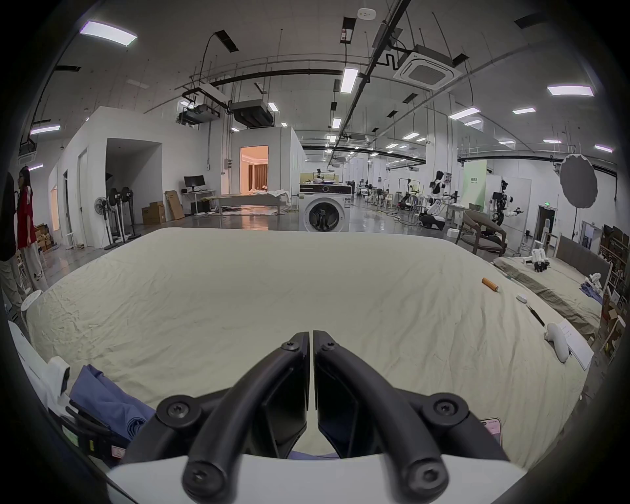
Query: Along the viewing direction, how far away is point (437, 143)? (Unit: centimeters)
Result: ~513.3 cm.
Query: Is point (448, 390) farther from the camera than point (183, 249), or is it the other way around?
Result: Point (183, 249).
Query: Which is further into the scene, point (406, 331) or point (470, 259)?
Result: Point (470, 259).
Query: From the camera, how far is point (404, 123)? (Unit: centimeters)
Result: ~663.5 cm.
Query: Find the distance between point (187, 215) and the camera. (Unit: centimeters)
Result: ~505.0 cm.
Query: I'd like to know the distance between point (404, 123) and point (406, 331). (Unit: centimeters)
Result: ~962.1 cm.
